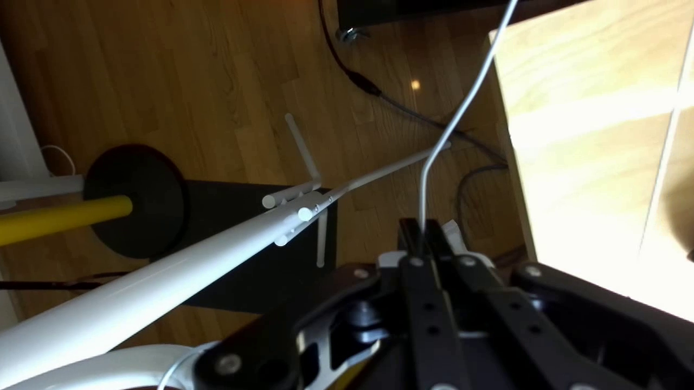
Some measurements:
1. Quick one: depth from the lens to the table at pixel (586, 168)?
28.3 centimeters
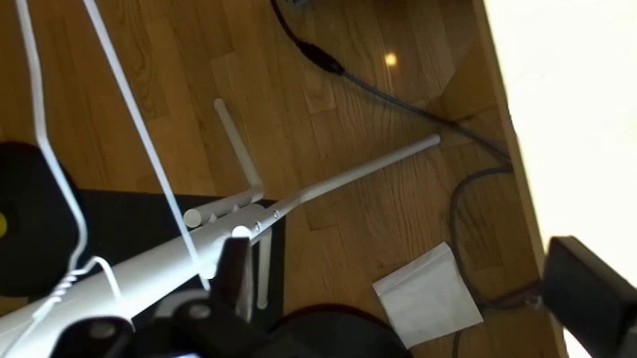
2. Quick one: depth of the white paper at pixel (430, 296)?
106.8 centimeters
